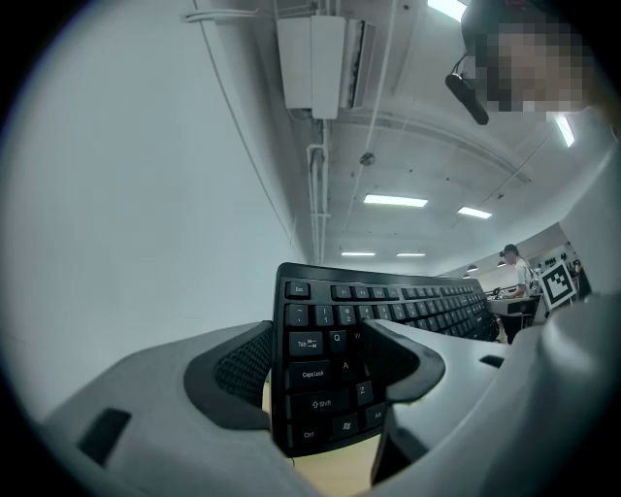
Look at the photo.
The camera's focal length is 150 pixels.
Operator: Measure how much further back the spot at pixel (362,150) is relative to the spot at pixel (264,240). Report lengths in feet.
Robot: 2.7 ft
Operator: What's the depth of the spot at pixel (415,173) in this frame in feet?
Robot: 8.0 ft
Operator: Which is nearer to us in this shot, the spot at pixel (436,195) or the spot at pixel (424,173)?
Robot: The spot at pixel (424,173)
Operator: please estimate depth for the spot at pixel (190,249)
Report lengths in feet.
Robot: 1.7 ft
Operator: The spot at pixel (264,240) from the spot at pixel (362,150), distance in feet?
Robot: 7.3 ft
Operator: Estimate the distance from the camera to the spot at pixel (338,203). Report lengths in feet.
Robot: 12.2 ft
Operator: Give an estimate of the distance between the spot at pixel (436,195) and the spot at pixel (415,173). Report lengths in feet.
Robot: 3.6 ft
